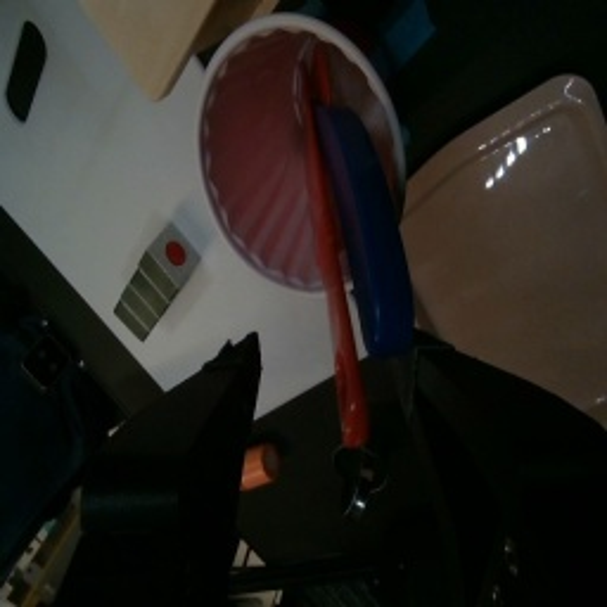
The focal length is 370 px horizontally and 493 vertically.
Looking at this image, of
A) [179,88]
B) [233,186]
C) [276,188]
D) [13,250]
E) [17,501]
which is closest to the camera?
[233,186]

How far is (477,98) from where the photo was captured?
216 mm

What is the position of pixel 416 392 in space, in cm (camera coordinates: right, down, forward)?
(3.6, 2.1, 12.0)

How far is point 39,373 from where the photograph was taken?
1.466 feet

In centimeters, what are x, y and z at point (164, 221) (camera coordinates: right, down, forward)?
(-12.4, -5.4, 32.3)

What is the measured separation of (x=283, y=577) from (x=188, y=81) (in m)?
0.53

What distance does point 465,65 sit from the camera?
0.690 feet

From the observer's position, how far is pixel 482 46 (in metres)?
0.20

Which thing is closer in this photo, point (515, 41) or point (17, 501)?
point (515, 41)

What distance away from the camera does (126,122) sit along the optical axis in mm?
289

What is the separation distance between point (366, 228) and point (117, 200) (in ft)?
0.95

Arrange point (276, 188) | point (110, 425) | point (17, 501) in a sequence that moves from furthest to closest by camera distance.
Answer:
point (110, 425) > point (17, 501) > point (276, 188)

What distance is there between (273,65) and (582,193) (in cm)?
19.2

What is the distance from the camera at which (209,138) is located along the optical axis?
16.9 cm

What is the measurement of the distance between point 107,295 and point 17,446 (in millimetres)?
496

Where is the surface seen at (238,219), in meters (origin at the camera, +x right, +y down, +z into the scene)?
(-0.035, -0.033, 0.191)

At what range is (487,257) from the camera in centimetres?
25.6

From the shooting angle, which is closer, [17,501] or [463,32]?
[463,32]

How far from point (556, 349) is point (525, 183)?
105mm

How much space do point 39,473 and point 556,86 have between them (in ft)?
3.02

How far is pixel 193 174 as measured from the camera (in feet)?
0.96

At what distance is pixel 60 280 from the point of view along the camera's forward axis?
16.02 inches

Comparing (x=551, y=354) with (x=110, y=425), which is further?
(x=110, y=425)
